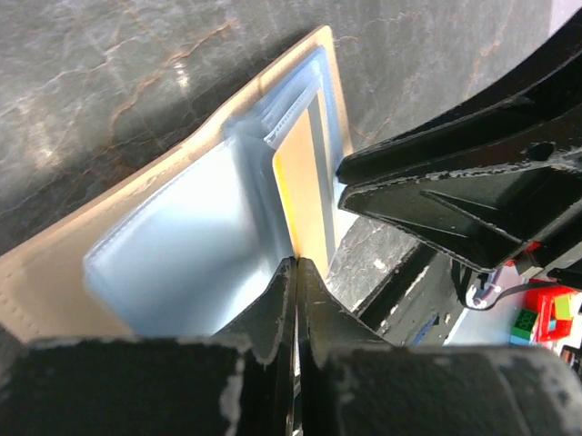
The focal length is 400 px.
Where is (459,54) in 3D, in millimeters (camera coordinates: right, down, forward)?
(132, -129, 303)

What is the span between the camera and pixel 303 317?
91 millimetres

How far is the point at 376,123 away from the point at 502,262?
0.341 feet

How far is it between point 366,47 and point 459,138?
0.08m

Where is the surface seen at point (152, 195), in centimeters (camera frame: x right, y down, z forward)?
(-4.3, -0.7, 12.3)

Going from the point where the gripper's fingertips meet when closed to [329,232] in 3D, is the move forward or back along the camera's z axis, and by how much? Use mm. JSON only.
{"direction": "forward", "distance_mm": 37}

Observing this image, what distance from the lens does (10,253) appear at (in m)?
0.10

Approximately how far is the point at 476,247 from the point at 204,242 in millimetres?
125

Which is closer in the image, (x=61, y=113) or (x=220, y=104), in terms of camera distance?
(x=61, y=113)

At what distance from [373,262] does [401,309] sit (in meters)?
0.07

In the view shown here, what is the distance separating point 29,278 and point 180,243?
0.139 ft

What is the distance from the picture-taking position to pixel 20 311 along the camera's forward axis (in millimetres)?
107

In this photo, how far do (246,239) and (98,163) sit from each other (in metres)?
0.06

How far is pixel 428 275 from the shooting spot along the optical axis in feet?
1.11

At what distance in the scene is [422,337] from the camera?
1.129ft

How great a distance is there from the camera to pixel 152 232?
0.403ft

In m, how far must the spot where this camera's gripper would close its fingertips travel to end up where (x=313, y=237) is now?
0.02

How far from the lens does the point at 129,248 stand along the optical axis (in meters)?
0.12

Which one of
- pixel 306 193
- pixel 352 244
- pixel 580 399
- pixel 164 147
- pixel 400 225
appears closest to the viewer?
pixel 580 399

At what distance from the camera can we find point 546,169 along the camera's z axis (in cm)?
15.3

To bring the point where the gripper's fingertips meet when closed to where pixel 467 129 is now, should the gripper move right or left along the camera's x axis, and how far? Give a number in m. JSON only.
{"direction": "right", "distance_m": 0.073}

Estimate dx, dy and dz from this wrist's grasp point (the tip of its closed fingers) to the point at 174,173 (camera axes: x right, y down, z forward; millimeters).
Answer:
(-40, -33, -20)

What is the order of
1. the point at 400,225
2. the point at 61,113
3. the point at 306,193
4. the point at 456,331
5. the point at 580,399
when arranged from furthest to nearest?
the point at 456,331 > the point at 400,225 > the point at 306,193 > the point at 61,113 > the point at 580,399

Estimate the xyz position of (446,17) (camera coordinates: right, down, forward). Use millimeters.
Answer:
(110, -142, 275)

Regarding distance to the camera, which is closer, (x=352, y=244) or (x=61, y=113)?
(x=61, y=113)

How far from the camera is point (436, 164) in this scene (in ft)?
0.52

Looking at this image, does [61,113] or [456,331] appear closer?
[61,113]
